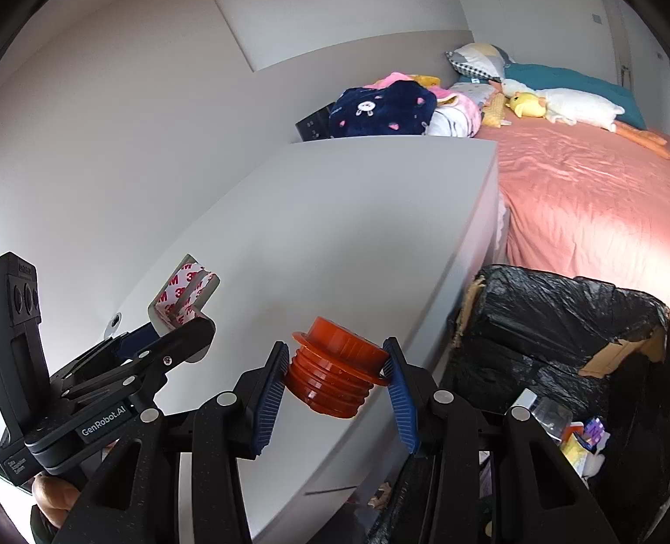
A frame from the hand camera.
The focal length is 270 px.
Q: Can you see whether the rigid orange threaded plug at [336, 375] or the point at [316, 435] is farther from the camera?
A: point at [316, 435]
Q: Can you see whether the point at [261, 303] or the point at [353, 322] is farther from the camera?
A: point at [261, 303]
Q: Can you see whether the point at [353, 370] or the point at [292, 203] is farther from the camera?
A: point at [292, 203]
Q: Can you see whether the point at [369, 350] or the point at [389, 128] is farther from the camera?
A: point at [389, 128]
Q: Next, the distance between the rigid orange threaded plug at [336, 375] and the point at [316, 435]. [cm] Number only.
A: 10.4
